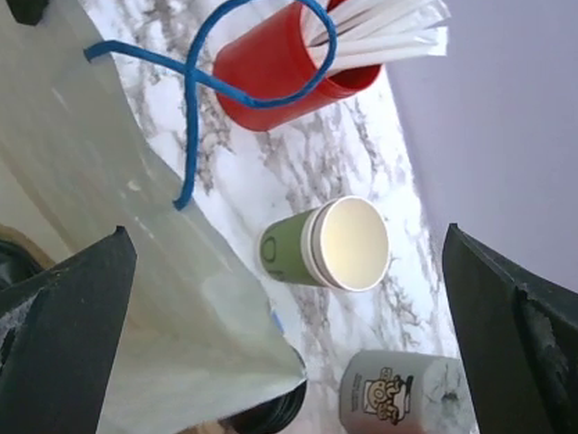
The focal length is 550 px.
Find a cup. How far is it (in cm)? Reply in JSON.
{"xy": [334, 246], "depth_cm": 49.1}
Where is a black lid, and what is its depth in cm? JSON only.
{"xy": [272, 416], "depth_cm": 53.6}
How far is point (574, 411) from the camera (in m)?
0.076
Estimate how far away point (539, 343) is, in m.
0.087
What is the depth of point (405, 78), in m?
0.764
